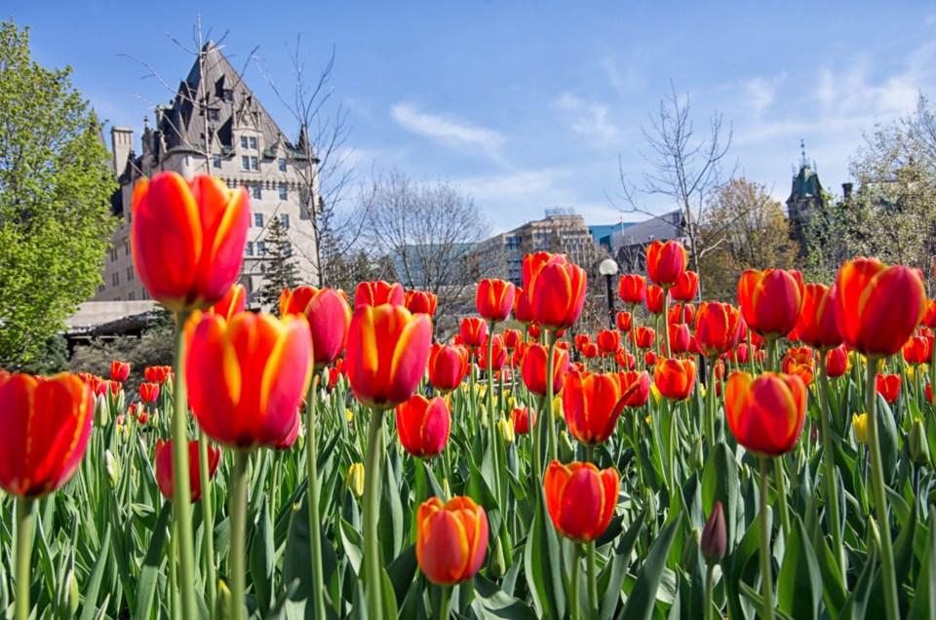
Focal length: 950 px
### What depth would a depth sensor at the camera report for the tulip stem at pixel 831,465?
1.38 m

### Please report the distance between the lens and the spot at pixel 222,235.
1.29 m

### Check whether the distance from the camera to the spot at pixel 553,276 is below 0.59 m.
no

### Say the depth of the spot at pixel 862,312.
1.35 m

### Looking at this photo, what's the depth of the spot at pixel 754,397?
1.34 m

